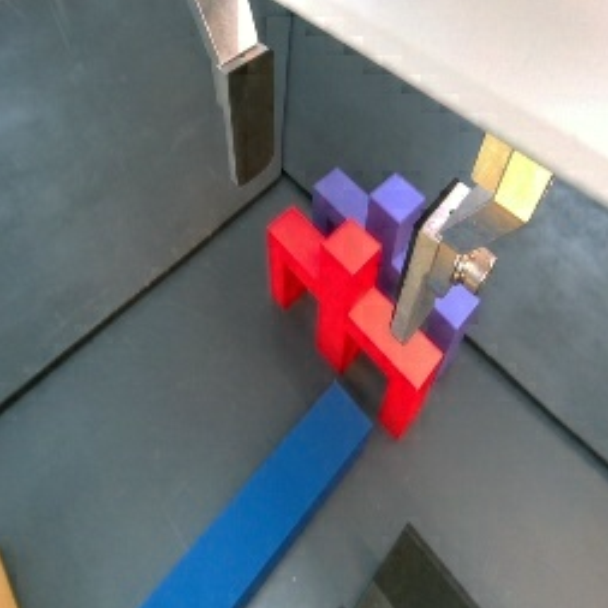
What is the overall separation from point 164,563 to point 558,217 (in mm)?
351

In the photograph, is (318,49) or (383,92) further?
(318,49)

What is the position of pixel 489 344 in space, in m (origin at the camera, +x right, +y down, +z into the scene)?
(0.162, 0.027, 0.331)

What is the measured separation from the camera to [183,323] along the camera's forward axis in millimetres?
347

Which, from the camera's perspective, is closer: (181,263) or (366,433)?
(366,433)

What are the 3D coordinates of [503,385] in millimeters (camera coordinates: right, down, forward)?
(171, 53, 323)

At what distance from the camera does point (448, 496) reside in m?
0.280

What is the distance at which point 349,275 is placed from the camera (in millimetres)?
251

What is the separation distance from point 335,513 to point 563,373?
0.200m

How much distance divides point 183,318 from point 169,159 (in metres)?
0.118

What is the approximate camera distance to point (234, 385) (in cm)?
31.9

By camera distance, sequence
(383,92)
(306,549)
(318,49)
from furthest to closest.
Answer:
(318,49), (383,92), (306,549)

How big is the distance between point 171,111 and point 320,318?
21.5 cm

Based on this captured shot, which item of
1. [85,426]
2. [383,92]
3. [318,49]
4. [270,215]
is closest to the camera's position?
[85,426]

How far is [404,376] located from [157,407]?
0.653ft

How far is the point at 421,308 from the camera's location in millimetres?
133

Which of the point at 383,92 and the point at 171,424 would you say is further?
the point at 383,92

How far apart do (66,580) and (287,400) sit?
18.0cm

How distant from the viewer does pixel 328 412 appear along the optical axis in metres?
0.271

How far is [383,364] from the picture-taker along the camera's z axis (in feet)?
0.868

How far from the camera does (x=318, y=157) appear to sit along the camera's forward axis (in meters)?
0.411

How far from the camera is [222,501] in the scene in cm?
27.6

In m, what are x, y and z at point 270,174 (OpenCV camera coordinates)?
(-0.039, -0.111, 0.431)
